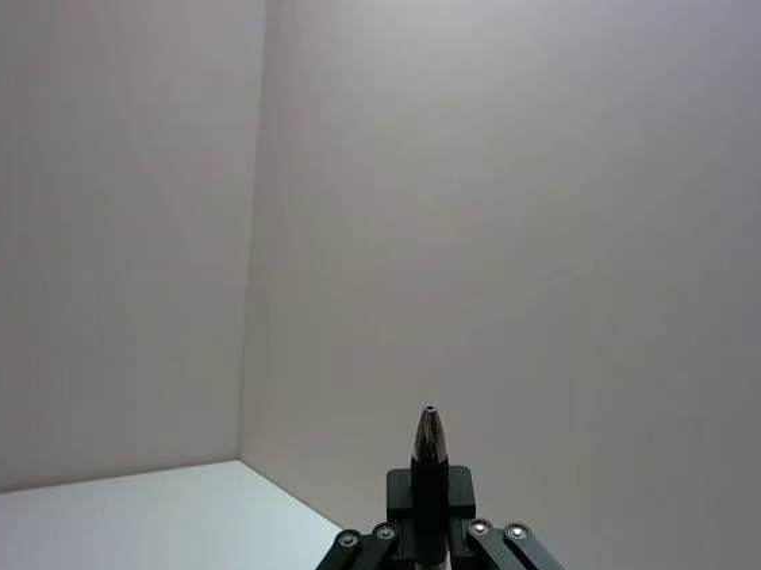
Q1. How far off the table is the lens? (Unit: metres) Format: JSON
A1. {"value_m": 0.329}

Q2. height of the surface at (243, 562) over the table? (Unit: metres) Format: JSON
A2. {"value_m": 0.000}

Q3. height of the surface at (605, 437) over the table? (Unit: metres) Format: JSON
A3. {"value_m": 0.210}

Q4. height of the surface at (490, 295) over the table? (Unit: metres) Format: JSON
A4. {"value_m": 0.312}

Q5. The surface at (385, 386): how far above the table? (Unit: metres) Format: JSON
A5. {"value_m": 0.193}

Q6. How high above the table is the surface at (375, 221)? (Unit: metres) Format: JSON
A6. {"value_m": 0.385}

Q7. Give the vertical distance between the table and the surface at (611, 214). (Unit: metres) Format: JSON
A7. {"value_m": 0.386}

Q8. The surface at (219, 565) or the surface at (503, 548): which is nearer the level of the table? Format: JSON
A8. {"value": "surface at (219, 565)"}

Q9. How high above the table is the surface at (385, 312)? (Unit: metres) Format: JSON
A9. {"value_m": 0.279}

